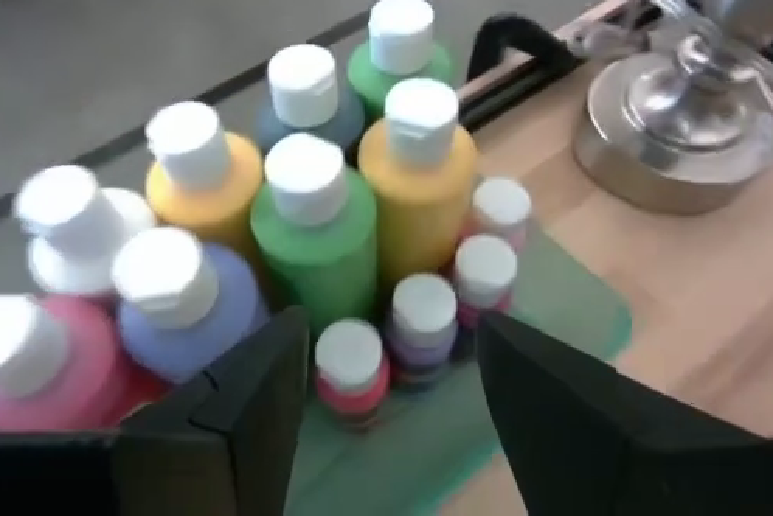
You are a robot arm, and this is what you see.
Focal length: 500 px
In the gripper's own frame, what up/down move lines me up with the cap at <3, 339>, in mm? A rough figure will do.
22 mm down
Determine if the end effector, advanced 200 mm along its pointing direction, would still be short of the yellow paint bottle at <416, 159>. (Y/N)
N
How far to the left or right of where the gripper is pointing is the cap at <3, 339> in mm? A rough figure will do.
112 mm left
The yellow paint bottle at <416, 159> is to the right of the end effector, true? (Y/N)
Y
